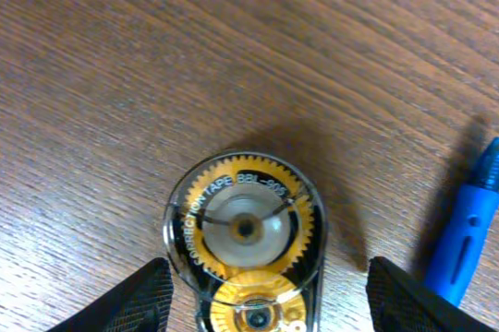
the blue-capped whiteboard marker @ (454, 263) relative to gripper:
5.7 centimetres right, then 0.5 centimetres up, then 0.1 centimetres back.
